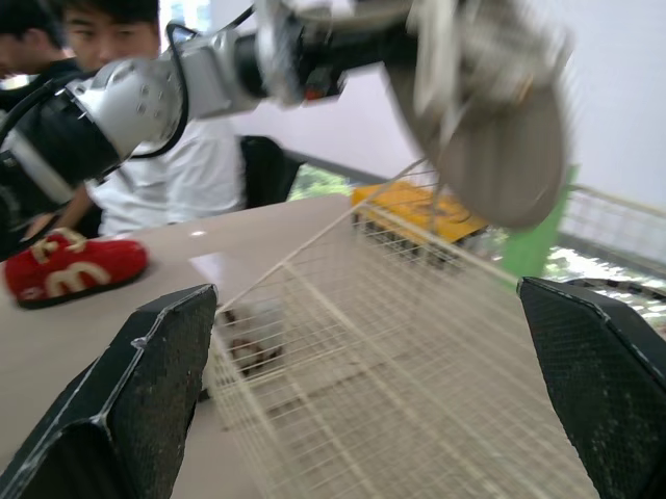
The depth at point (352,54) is 25.4 cm.
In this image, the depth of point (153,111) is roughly 28.3 cm.
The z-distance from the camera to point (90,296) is 49.5 cm.
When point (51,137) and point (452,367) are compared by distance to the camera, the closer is point (51,137).
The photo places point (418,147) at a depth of 25.3 cm.
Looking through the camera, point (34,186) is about 26.5 cm away.
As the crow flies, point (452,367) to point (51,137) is 38.1 cm.
